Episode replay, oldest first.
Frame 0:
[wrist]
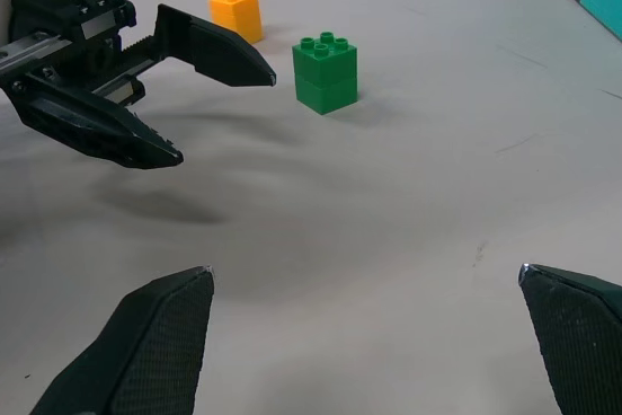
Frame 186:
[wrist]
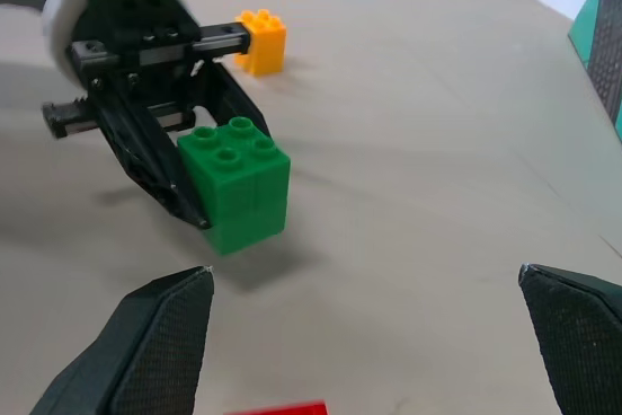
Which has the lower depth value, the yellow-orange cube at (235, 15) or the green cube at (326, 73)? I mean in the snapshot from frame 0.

the green cube

